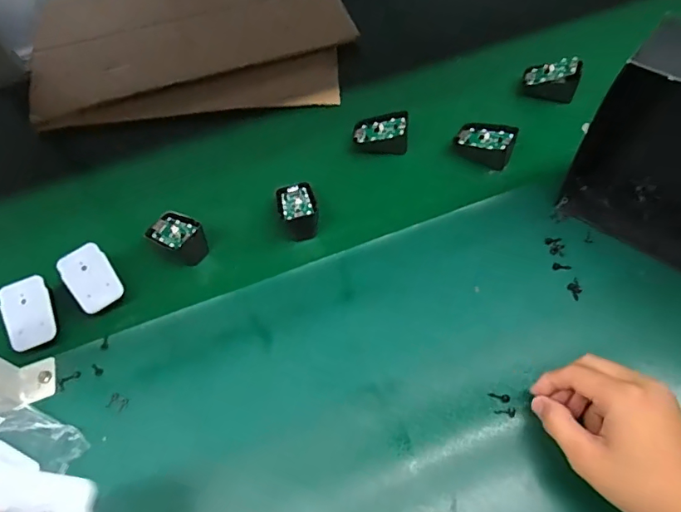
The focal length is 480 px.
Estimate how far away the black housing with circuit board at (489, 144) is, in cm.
56.6
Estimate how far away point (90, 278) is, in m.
0.49
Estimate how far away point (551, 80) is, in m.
0.59
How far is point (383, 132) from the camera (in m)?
0.57
